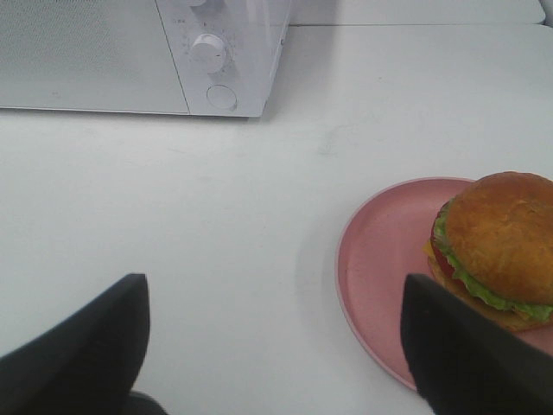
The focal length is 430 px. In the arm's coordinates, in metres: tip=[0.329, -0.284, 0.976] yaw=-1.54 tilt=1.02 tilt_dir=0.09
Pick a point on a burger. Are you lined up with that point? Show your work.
Burger: pixel (488, 250)
Spot straight below the gripper: below the picture
Offset right in the picture ≈ 0.132 m
Offset up in the picture ≈ 0.097 m
Picture right, in the arm's axes = (cos(yaw), sin(yaw)) = (cos(-1.54), sin(-1.54)) = (0.031, -1.000)
Picture up, in the arm's axes = (-sin(yaw), cos(yaw)) = (1.000, 0.031)
Move = offset right × picture right + offset up × picture up = 0.132 × (0.031, -1.000) + 0.097 × (1.000, 0.031) = (0.101, -0.129) m
Goal = tip + move = (0.329, -0.284) + (0.101, -0.129) = (0.430, -0.413) m
Distance to move = √(0.101² + (-0.129)²) = 0.164 m
Lined up (within 0.02 m)? 0.164 ≥ 0.02, so no
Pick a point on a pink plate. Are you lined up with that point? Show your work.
Pink plate: pixel (386, 233)
Spot straight below the gripper: below the picture
Offset right in the picture ≈ 0.086 m
Offset up in the picture ≈ 0.164 m
Picture right, in the arm's axes = (cos(yaw), sin(yaw)) = (cos(-1.54), sin(-1.54)) = (0.031, -1.000)
Picture up, in the arm's axes = (-sin(yaw), cos(yaw)) = (1.000, 0.031)
Move = offset right × picture right + offset up × picture up = 0.086 × (0.031, -1.000) + 0.164 × (1.000, 0.031) = (0.167, -0.081) m
Goal = tip + move = (0.329, -0.284) + (0.167, -0.081) = (0.496, -0.365) m
Distance to move = √(0.167² + (-0.081)²) = 0.186 m
Lined up (within 0.02 m)? 0.186 ≥ 0.02, so no
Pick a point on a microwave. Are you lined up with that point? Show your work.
Microwave: pixel (147, 56)
Spot straight below the gripper: below the picture
Offset right in the picture ≈ -0.156 m
Offset up in the picture ≈ 0.368 m
Picture right, in the arm's axes = (cos(yaw), sin(yaw)) = (cos(-1.54), sin(-1.54)) = (0.031, -1.000)
Picture up, in the arm's axes = (-sin(yaw), cos(yaw)) = (1.000, 0.031)
Move = offset right × picture right + offset up × picture up = -0.156 × (0.031, -1.000) + 0.368 × (1.000, 0.031) = (0.363, 0.167) m
Goal = tip + move = (0.329, -0.284) + (0.363, 0.167) = (0.692, -0.117) m
Distance to move = √(0.363² + 0.167²) = 0.400 m
Lined up (within 0.02 m)? 0.400 ≥ 0.02, so no
